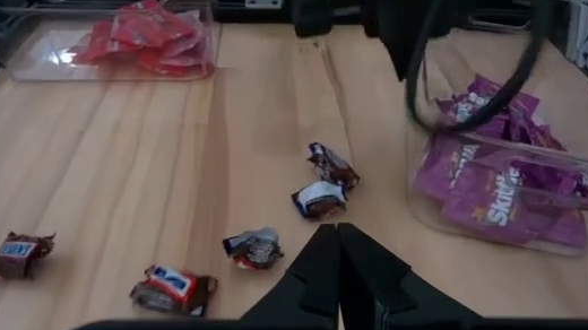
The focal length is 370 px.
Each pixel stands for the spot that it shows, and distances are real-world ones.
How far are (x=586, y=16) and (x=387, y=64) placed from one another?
0.29 metres

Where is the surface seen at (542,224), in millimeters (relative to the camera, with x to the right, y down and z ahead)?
(193, 46, 278)

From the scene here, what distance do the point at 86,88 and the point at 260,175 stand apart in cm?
23.3

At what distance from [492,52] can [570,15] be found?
0.12 meters

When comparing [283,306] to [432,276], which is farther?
[432,276]

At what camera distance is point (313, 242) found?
0.09 metres

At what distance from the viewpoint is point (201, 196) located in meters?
0.31

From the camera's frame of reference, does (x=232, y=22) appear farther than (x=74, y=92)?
Yes

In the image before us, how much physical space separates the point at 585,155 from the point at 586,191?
106 millimetres

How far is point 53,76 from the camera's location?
0.41 meters

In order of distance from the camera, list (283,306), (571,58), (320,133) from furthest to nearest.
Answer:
1. (571,58)
2. (320,133)
3. (283,306)

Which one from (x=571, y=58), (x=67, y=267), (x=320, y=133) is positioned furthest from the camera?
(x=571, y=58)

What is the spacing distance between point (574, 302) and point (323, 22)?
0.28 metres

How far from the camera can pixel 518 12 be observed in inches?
21.70

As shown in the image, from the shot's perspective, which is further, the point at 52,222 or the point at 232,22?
the point at 232,22

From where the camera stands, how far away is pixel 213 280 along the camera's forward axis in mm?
251

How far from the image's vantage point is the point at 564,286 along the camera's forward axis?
0.26 metres

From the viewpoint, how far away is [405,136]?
0.37 metres

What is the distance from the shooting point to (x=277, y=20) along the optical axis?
1.731ft

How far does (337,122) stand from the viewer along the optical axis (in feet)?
1.25

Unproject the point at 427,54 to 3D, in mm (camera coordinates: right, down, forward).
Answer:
(178, -146, 487)

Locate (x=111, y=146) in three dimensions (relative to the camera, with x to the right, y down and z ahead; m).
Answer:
(-0.170, -0.017, 0.342)

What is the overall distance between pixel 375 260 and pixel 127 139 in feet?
1.07
